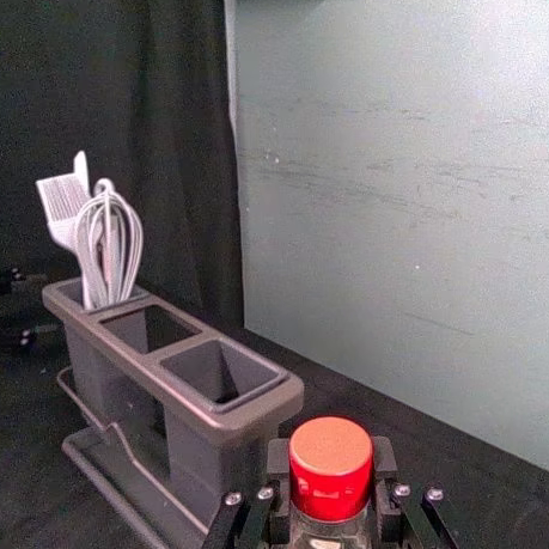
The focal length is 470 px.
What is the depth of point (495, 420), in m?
0.776
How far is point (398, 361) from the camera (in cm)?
87.1
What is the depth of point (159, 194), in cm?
96.6
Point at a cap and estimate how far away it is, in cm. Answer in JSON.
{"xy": [330, 463], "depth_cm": 13.7}
